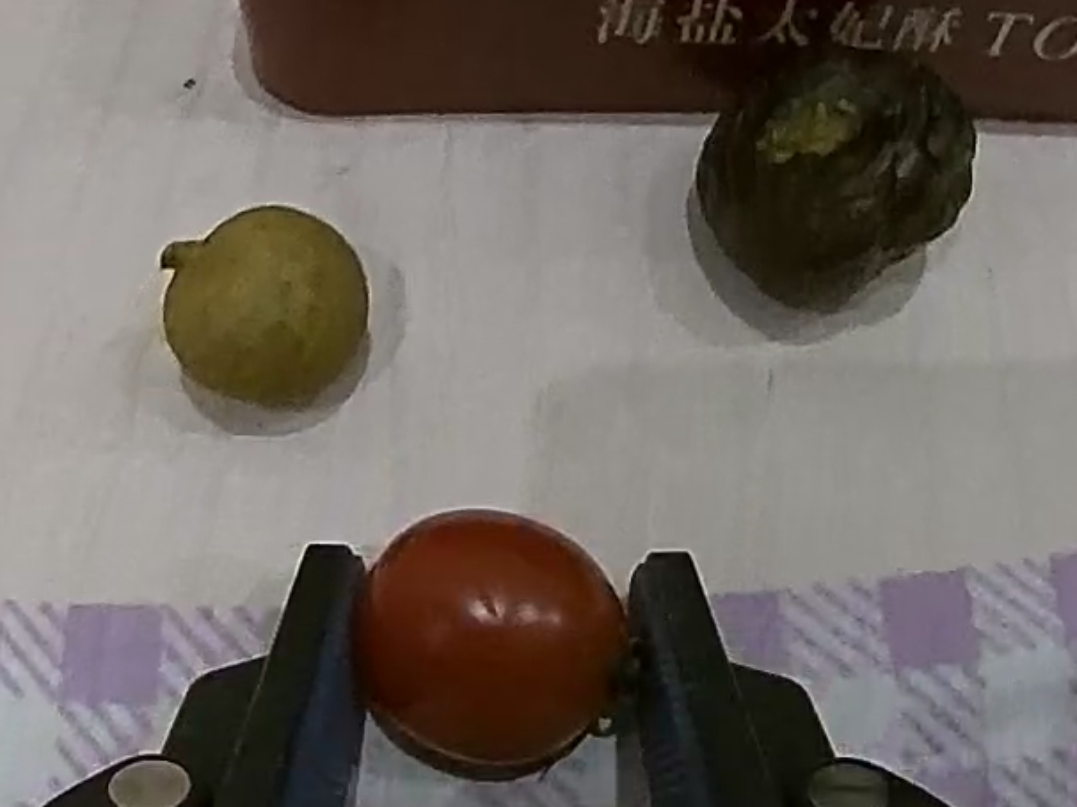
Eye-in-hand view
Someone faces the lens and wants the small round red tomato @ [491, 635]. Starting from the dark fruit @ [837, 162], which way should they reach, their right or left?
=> right
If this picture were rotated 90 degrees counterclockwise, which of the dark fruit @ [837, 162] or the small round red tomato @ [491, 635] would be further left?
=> the dark fruit
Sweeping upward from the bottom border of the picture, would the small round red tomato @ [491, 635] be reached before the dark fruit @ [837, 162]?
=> yes
